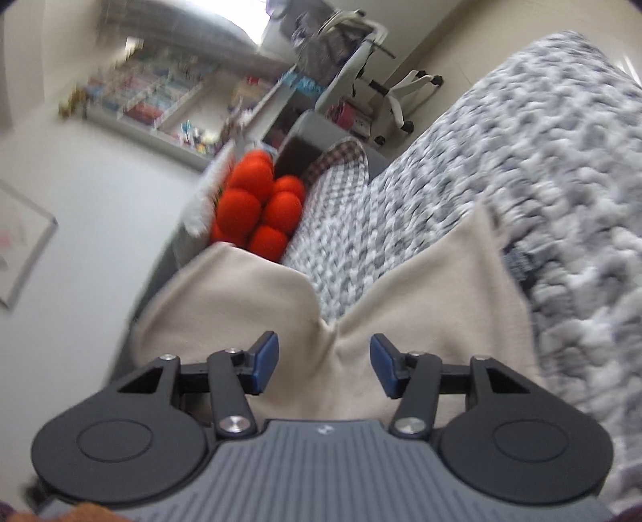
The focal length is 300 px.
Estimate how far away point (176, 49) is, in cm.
165.5
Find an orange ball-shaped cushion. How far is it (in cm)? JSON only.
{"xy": [239, 209], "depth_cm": 77.1}
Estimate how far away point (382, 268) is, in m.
0.312
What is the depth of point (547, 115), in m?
0.164
